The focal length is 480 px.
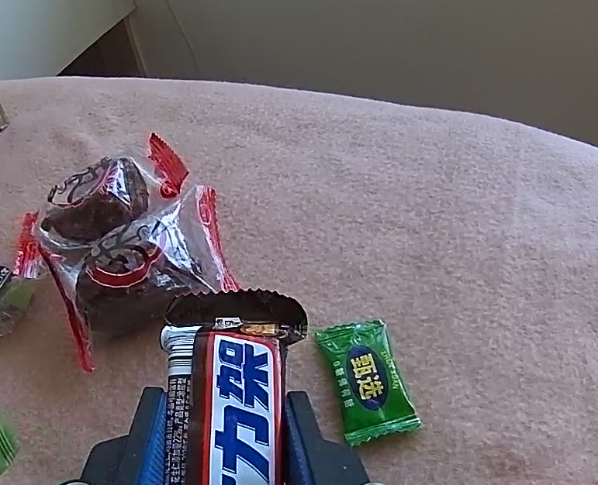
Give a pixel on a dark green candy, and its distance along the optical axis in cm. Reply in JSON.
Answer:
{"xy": [366, 382], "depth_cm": 15.2}

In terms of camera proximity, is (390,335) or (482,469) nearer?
(482,469)

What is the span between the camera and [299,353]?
6.52 inches

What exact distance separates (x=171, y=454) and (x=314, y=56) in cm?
65.9

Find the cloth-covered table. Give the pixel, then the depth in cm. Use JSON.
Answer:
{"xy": [526, 336], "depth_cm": 16.4}

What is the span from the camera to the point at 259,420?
0.10 m

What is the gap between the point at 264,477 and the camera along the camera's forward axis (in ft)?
0.31

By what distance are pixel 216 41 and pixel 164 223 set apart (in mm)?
619

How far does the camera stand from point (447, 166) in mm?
222

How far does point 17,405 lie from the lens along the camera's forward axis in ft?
0.50

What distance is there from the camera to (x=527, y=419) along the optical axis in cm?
14.3

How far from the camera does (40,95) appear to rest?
0.963ft

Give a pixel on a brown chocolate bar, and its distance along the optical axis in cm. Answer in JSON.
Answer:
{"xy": [234, 428], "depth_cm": 9.9}

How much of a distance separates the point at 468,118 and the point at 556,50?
0.44m

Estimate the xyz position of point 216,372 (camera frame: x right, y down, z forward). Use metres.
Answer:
(-0.019, 0.030, 0.108)

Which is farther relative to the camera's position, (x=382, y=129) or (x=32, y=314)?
(x=382, y=129)

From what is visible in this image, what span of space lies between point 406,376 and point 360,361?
1.8 cm

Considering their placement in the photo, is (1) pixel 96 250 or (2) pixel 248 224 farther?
(2) pixel 248 224

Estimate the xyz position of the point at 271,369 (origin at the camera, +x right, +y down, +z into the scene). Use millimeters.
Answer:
(-6, 31, 112)

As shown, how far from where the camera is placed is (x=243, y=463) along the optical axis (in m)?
0.09
